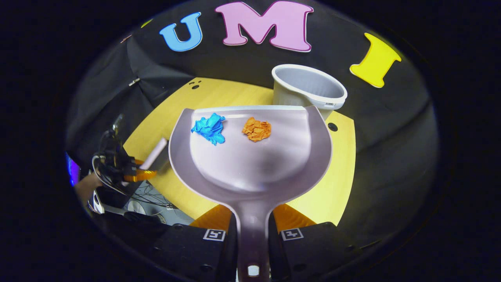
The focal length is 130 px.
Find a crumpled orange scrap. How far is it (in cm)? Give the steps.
Location: (256, 129)
Edge pixels: (243, 126), (270, 134)
Apparent size = √((270 − 243)² + (134 − 126)²) = 28 px
Real size ≈ 3.8 cm
Distance = focal length × real size / apparent size = 130 × 3.8 / 28 = 17.6 cm
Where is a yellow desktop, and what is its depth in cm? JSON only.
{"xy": [340, 164], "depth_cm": 32.7}
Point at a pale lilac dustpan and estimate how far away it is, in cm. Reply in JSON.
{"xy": [250, 156], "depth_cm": 15.6}
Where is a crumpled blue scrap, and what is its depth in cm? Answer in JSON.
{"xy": [209, 128], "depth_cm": 16.2}
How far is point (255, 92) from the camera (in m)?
0.538
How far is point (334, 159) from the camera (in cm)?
34.0
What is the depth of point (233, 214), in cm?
9.6
